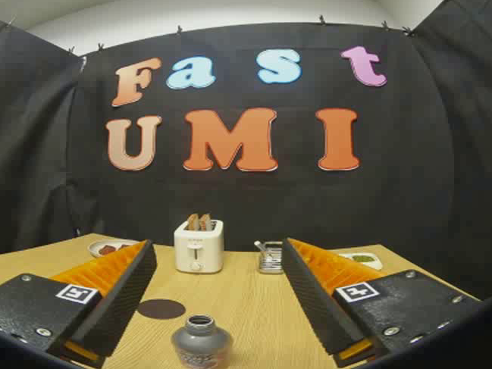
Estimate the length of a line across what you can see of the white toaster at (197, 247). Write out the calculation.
Physical size ≈ 13.5 cm
Edges: (174, 248), (224, 246)
Size in the image = √((224 - 174)² + (248 - 246)²) = 50 px
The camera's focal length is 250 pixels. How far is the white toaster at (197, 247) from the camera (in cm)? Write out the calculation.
Distance = focal length · physical size / size in the image = 250 · 13.5 / 50 = 67.5 cm
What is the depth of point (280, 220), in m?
0.879
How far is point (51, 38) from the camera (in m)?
1.545
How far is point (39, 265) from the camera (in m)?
0.553
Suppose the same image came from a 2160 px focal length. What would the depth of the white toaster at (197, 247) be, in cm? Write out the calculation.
Distance = focal length · physical size / size in the image = 2160 · 13.5 / 50 = 583.2 cm
